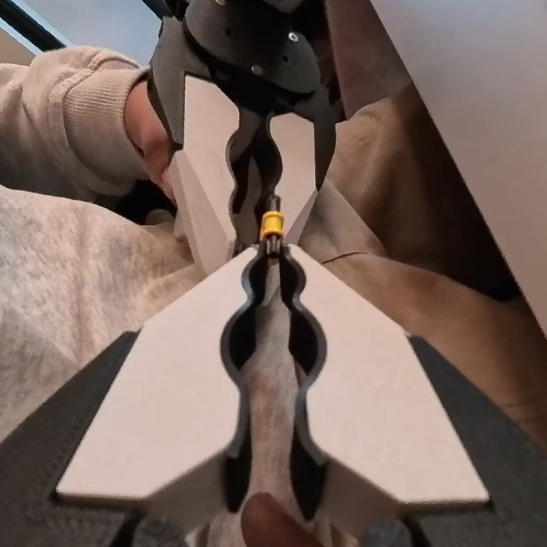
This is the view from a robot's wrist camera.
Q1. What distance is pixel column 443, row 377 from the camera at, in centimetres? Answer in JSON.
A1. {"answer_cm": 8.3}

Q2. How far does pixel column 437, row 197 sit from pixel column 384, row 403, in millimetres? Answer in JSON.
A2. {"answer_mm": 208}

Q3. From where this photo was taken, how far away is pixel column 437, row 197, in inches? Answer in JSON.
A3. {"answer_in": 10.2}

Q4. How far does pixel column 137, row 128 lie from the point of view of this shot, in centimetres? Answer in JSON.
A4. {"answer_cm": 26.9}

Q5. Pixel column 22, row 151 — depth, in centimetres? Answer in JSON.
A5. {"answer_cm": 31.8}

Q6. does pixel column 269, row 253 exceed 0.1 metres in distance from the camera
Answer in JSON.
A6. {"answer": true}

